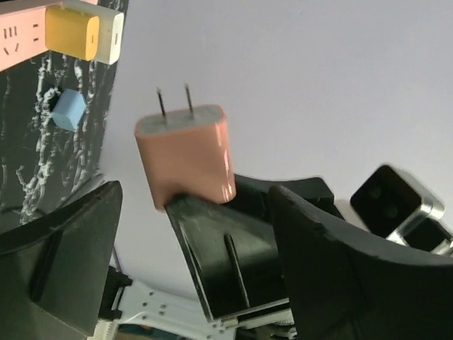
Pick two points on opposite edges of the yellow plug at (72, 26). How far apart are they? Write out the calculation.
True size ~ 4.2 cm
Edge pixels: (65, 54), (76, 11)
Size in pixels = sqrt((76 - 65)**2 + (54 - 11)**2) = 44 px
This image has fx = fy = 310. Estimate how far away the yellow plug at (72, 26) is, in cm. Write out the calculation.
Distance = focal length * true size / size in pixels = 310 * 4.2 / 44 = 29.6 cm
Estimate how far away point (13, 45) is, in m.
0.261
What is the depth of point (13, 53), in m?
0.264
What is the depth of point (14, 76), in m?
0.318
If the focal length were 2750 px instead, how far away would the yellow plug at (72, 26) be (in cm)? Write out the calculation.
Distance = focal length * true size / size in pixels = 2750 * 4.2 / 44 = 262.5 cm
